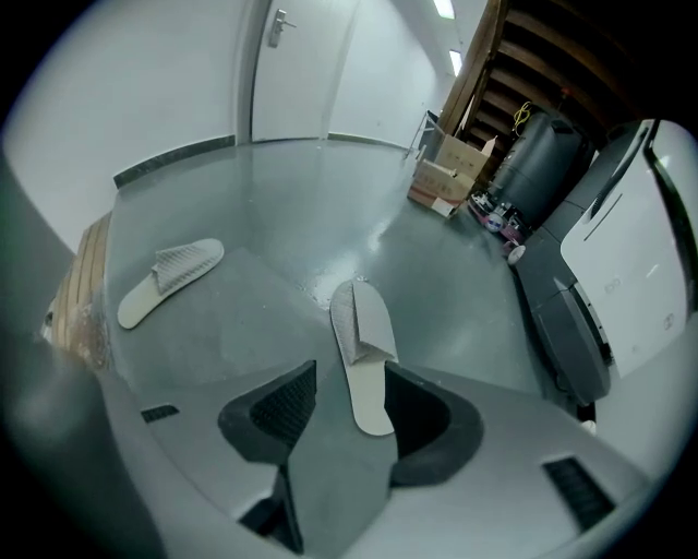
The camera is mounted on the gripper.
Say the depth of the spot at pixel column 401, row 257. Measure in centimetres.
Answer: 46.7
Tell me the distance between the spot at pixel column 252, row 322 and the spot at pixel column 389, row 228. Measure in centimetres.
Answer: 50.1
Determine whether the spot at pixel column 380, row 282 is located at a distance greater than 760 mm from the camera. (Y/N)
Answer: N
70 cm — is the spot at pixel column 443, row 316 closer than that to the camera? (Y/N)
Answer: Y
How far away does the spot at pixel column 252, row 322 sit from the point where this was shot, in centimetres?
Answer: 25.3
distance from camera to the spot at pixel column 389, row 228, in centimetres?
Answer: 55.5
